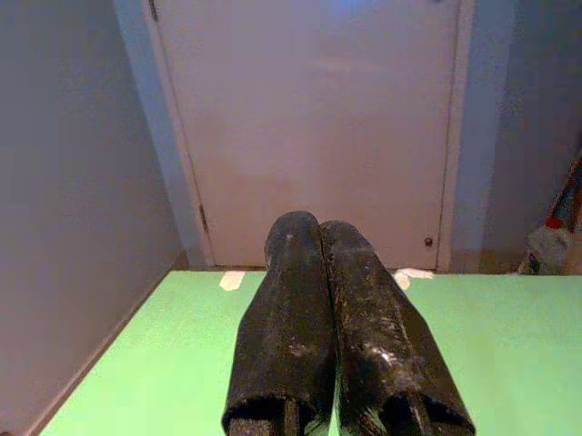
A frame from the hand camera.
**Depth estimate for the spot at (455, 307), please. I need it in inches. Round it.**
about 16 inches

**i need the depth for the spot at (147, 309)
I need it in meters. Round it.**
about 0.49 meters

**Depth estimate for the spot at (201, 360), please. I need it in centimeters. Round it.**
about 40 centimeters

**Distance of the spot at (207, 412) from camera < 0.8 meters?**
yes

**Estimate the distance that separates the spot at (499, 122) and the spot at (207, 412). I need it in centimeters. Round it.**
about 101 centimeters

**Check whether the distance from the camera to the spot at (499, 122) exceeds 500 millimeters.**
yes

